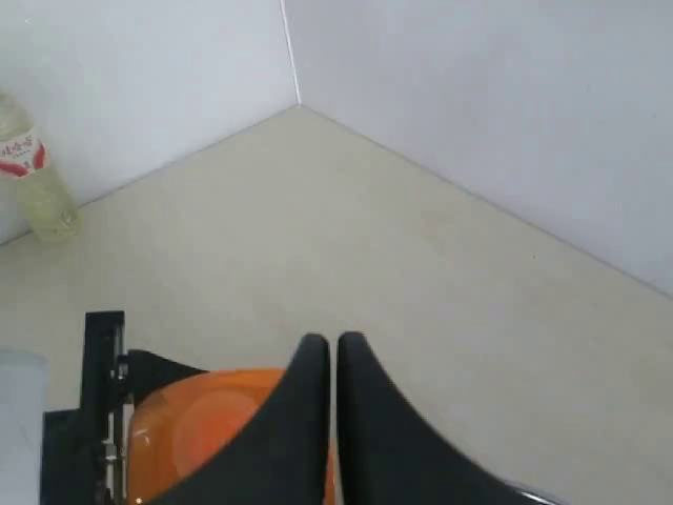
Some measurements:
Where along the depth axis is point (585, 144), counting from the camera? Tell me briefly.
=> From the lens, point (585, 144) is about 0.485 metres away.
What is the depth value of point (62, 54)? Tell me briefly.
=> In camera coordinates, point (62, 54) has a depth of 0.636 metres.
I want to know how far the white wall near (473, 104) is from the camera. Tell me briefly.
=> Looking through the camera, the white wall near (473, 104) is about 0.574 metres away.
